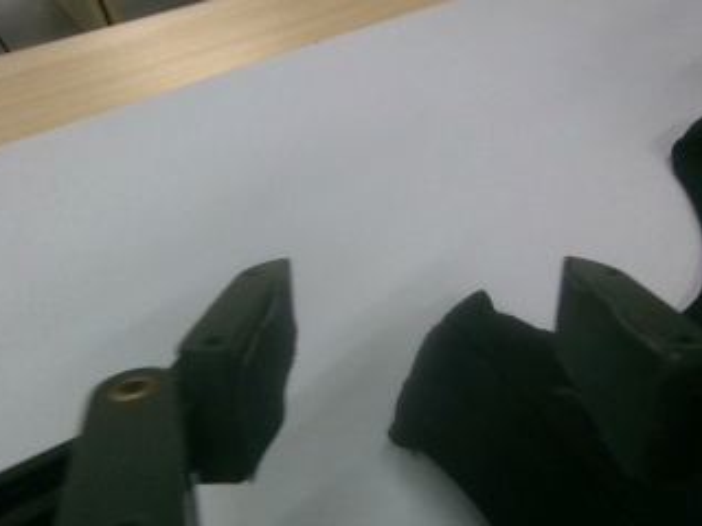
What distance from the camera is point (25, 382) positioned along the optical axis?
139 millimetres

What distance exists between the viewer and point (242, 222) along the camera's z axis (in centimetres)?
17.3

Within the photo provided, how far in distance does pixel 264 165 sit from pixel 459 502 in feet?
0.45

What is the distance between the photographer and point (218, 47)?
26.9cm

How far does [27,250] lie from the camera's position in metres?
0.17

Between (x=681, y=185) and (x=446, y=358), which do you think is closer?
(x=446, y=358)

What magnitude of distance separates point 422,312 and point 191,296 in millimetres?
74

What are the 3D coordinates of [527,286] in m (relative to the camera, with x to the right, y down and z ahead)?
(0.060, 0.008, 0.159)

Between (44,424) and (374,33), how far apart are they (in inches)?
8.54

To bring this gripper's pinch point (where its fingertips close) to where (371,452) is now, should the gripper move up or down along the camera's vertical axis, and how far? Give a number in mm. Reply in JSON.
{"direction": "down", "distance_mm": 44}

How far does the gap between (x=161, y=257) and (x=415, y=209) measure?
9.1 cm

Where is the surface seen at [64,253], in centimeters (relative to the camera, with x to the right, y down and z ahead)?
(-9.5, -0.3, 16.4)

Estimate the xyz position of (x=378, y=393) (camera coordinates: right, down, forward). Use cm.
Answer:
(0.8, 3.8, 13.8)

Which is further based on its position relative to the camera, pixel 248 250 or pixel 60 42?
pixel 60 42

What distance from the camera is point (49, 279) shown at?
0.16 meters

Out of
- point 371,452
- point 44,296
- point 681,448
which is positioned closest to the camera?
point 681,448

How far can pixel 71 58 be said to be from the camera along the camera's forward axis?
260 millimetres

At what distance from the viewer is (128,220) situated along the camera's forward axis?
0.17 metres

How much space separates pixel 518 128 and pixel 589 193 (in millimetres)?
44

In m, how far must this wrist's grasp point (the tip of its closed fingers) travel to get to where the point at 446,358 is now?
0.04

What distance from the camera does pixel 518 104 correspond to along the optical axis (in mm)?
214

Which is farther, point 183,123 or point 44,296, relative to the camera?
point 183,123

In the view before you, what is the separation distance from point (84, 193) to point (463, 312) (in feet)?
0.47

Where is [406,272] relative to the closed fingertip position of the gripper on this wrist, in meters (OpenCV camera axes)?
(0.003, -0.004, 0.049)

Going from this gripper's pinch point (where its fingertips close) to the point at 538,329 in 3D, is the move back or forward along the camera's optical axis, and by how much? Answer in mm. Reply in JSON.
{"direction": "forward", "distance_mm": 35}

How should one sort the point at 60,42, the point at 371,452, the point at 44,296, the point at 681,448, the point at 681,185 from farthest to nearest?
the point at 60,42, the point at 681,185, the point at 44,296, the point at 371,452, the point at 681,448

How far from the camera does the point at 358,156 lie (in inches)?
7.58
